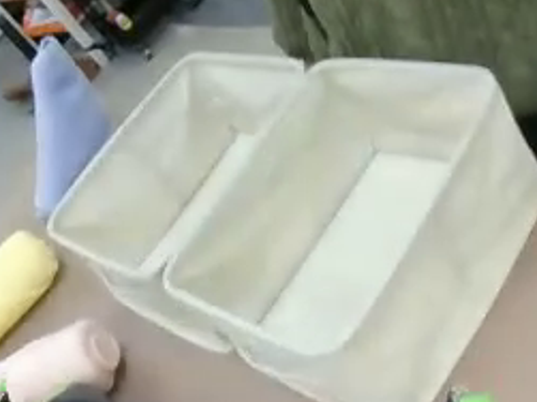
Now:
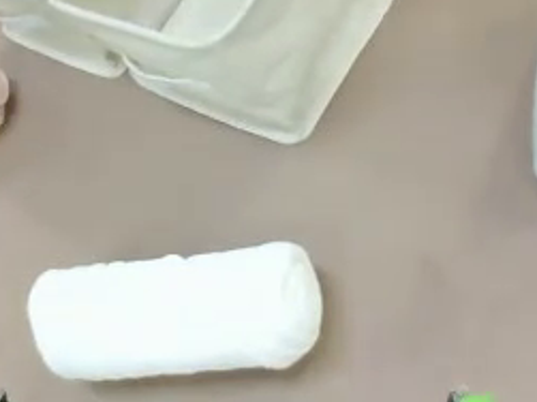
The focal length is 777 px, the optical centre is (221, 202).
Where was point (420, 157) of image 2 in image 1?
out of view
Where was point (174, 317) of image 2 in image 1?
out of view
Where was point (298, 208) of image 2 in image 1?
out of view
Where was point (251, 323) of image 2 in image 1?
out of view
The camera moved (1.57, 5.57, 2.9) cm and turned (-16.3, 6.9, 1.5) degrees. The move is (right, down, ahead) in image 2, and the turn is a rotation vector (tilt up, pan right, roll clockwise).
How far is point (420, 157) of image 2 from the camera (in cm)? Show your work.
Match in image 1: out of view, so can't triangulate
Depth by eye ≈ 57.1 cm
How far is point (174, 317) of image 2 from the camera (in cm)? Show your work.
Match in image 1: out of view, so can't triangulate
Depth by eye ≈ 52.3 cm
